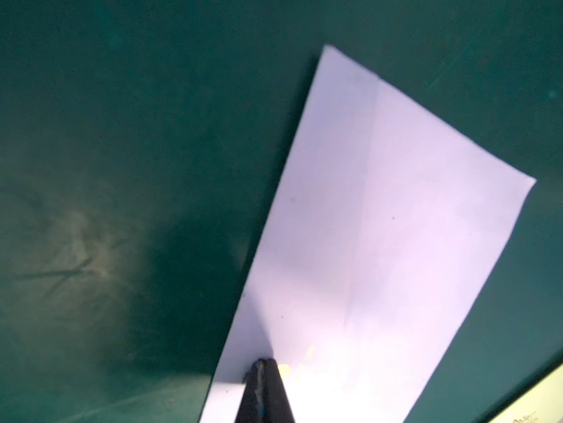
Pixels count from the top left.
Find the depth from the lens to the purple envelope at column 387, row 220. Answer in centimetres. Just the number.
8.9
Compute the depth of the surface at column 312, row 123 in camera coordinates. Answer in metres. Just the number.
0.071
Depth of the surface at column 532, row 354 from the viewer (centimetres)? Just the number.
15.9
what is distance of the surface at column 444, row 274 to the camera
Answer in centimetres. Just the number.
10.8
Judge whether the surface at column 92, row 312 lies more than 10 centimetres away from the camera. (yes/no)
no
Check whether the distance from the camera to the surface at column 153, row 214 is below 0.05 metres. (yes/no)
no
